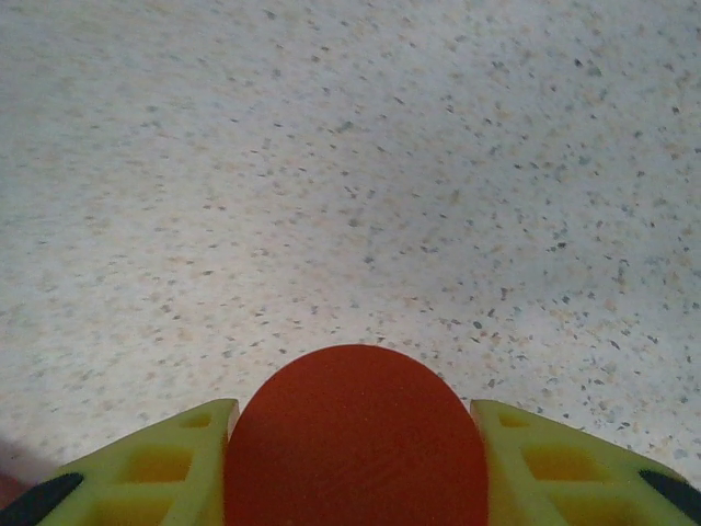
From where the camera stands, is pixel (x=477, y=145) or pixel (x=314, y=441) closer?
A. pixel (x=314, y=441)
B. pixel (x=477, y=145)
A
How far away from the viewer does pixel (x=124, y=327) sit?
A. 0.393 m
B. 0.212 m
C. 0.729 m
B
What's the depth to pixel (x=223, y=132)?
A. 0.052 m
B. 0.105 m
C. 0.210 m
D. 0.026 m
C
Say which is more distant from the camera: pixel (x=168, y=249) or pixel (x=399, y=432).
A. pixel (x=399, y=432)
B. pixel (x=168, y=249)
B
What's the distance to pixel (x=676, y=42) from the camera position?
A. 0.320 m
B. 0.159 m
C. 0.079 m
B
